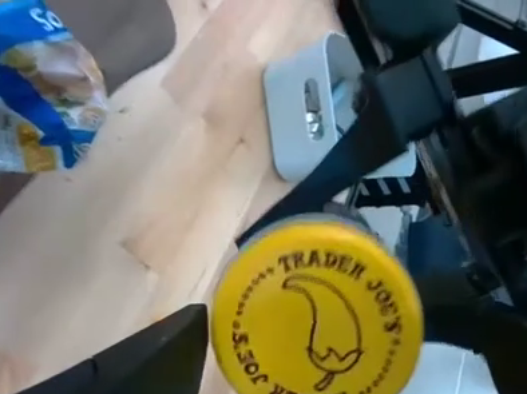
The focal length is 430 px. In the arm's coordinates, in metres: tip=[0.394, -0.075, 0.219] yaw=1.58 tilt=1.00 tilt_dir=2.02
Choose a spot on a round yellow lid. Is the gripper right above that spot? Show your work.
Round yellow lid: at (316, 339)
Where the gripper would land: (346, 319)
Error right in the image: about -0.014 m
Error up in the image: about -0.003 m
Image right, in the arm's axes = (cos(yaw), sin(yaw)) = (cos(1.58), sin(1.58)) = (-0.009, 1.000)
Image up, in the arm's axes = (-sin(yaw), cos(yaw)) = (-1.000, -0.009)
Move = error right * image right + error up * image up = -0.014 * (-0.009, 1.000) + (-0.003) * (-1.000, -0.009) = (0.003, -0.014) m
Goal = tip + move = (0.394, -0.075) + (0.003, -0.014) = (0.397, -0.089) m
Distance to move = sqrt(0.003^2 + (-0.014)^2) = 0.014 m
Lined up (within 0.02 m)? 0.014 < 0.02, so yes
